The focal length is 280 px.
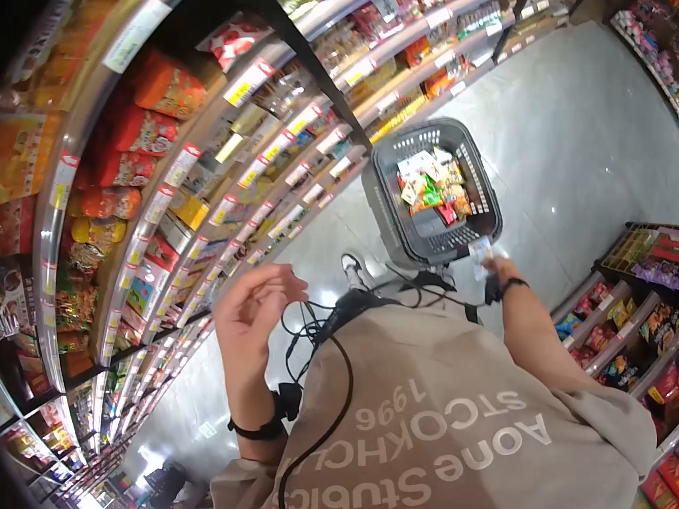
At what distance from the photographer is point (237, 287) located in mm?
246

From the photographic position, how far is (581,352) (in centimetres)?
86.3

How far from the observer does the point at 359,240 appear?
146.9 cm

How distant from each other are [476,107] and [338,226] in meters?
1.024

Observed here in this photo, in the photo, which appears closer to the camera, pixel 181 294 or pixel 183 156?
pixel 183 156

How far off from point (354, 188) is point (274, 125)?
2.802ft

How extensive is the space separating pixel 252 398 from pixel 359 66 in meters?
0.714

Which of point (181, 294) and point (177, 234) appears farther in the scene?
point (181, 294)

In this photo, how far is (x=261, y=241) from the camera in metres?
1.263

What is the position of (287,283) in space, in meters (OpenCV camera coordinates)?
(-0.053, 0.029, 0.277)

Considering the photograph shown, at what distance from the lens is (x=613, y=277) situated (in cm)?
94.1

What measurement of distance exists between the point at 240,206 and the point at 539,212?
1.489m

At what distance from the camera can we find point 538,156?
3.930 ft

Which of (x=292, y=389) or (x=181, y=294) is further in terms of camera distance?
(x=181, y=294)

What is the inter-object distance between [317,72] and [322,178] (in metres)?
0.643

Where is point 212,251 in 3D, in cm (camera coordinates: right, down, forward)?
(-47.0, -1.2, 94.3)

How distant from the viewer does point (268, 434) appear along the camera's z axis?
32.1 centimetres

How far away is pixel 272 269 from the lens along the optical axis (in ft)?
0.823

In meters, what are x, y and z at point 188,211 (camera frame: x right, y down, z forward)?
(-0.430, -0.120, 0.697)

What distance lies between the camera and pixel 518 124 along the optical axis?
1.206m

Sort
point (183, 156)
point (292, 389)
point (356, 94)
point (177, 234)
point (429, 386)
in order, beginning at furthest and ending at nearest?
1. point (356, 94)
2. point (177, 234)
3. point (183, 156)
4. point (292, 389)
5. point (429, 386)

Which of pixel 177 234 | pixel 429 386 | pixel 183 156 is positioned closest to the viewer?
pixel 429 386

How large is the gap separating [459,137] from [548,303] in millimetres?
1062
